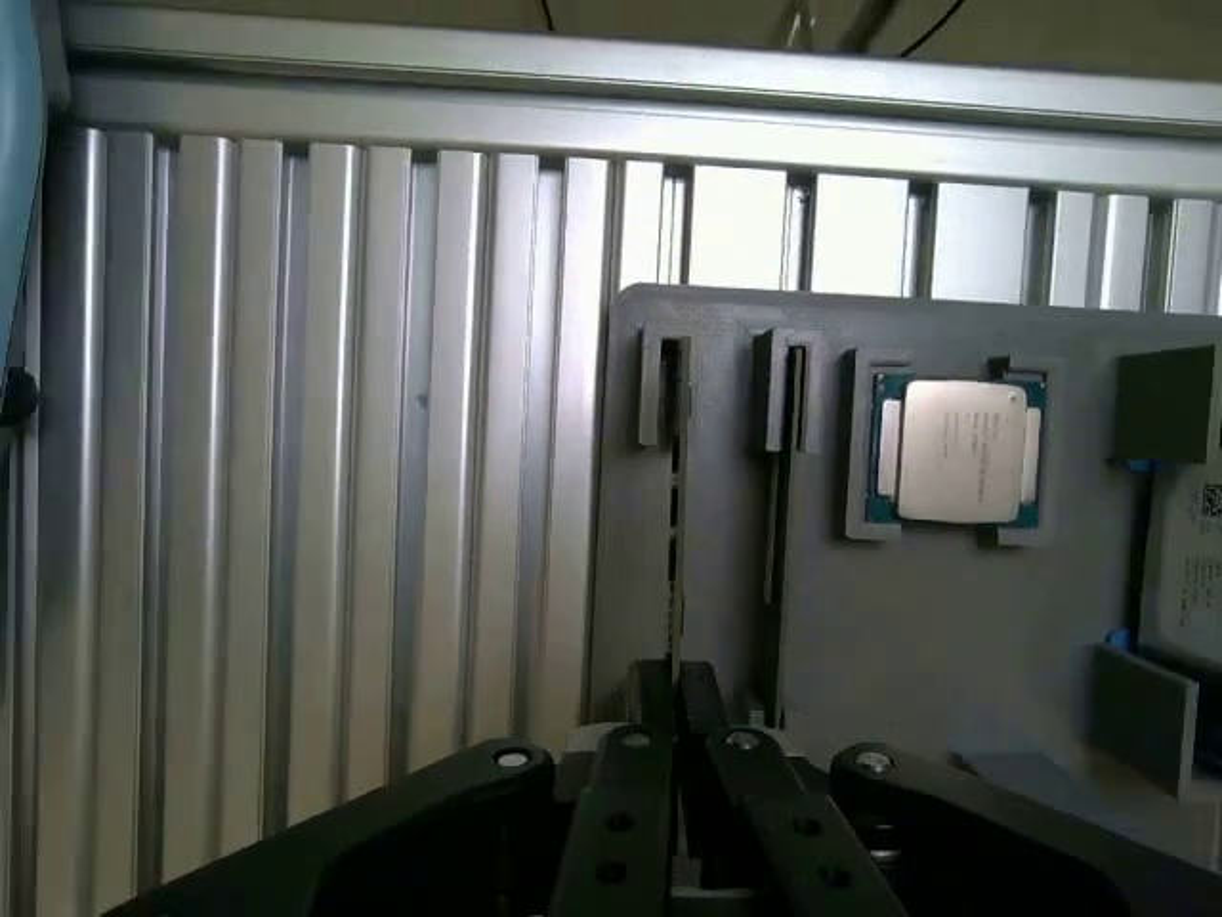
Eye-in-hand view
- Let's figure out how wide the square processor is. (Unit: inches) Number only.
= 2.0
- Find the distance between the square processor and the camera. (Unit: inches) Number only.
= 8.8
